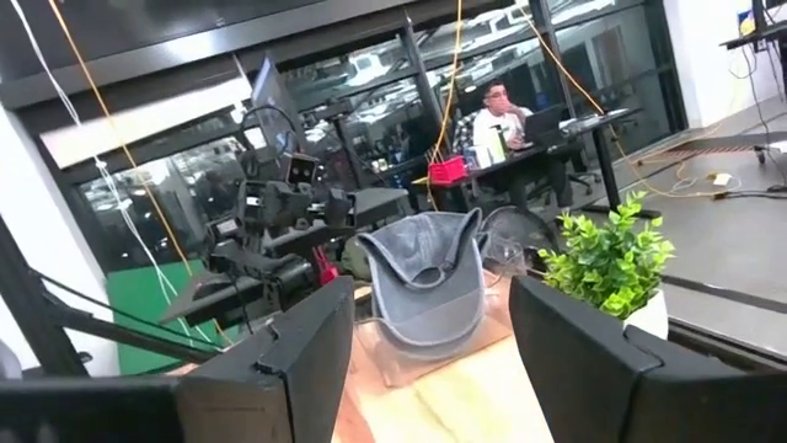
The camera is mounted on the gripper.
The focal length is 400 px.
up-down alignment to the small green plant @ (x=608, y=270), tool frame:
0.116 meters down
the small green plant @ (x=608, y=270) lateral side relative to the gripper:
Right
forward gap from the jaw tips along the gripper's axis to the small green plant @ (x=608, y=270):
0.239 meters
